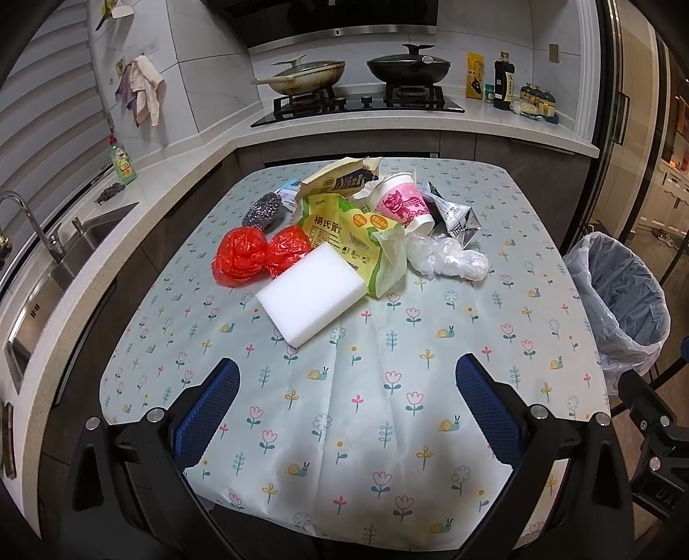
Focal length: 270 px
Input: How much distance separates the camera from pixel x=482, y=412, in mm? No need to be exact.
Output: Its depth is about 82 mm.
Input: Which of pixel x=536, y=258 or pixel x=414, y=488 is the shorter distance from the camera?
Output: Pixel x=414, y=488 is nearer the lens.
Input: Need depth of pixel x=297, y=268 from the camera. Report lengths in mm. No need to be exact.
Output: Estimated at 278 mm.
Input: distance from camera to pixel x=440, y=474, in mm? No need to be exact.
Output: About 165 mm.
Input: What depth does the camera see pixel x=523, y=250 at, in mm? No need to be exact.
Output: 321 mm from the camera.
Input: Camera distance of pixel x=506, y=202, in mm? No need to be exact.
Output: 409 mm or so.
